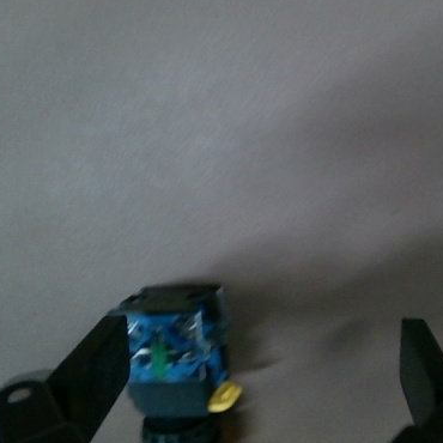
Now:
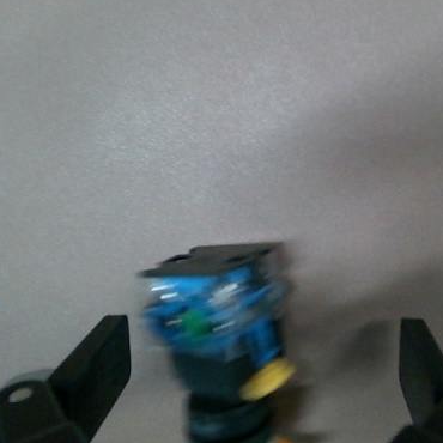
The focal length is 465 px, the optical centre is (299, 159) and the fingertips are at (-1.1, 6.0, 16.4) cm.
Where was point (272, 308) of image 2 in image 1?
[221, 337]
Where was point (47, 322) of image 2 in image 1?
[18, 362]
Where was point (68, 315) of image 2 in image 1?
[39, 352]
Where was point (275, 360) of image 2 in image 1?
[227, 381]
